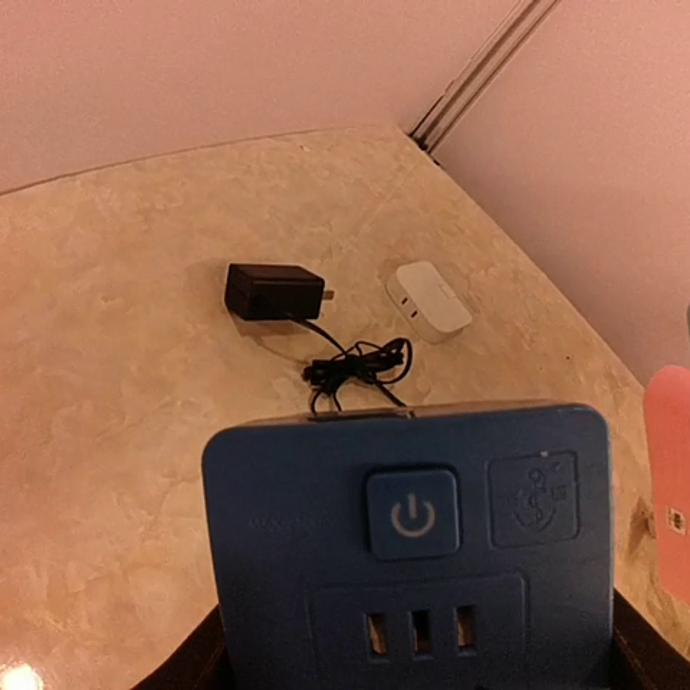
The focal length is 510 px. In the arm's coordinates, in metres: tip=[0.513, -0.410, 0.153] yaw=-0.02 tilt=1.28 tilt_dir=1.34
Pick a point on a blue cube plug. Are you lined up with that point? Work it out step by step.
Blue cube plug: pixel (408, 546)
Going straight down, the gripper lands at: (419, 596)
Gap right in the picture ≈ -0.024 m
Gap up in the picture ≈ -0.003 m
Picture right, in the arm's axes = (cos(yaw), sin(yaw)) = (cos(-0.02), sin(-0.02)) = (1.000, -0.020)
Picture up, in the arm's axes = (-sin(yaw), cos(yaw)) = (0.020, 1.000)
Move = gap right · picture right + gap up · picture up = -0.024 · (1.000, -0.020) + (-0.003) · (0.020, 1.000) = (-0.024, -0.003) m
New position = tip + move = (0.513, -0.410) + (-0.024, -0.003) = (0.489, -0.413) m
Length of the move = √((-0.024)² + (-0.003)²) = 0.024 m
Lined up (within 0.02 m)? 0.024 ≥ 0.02, so no
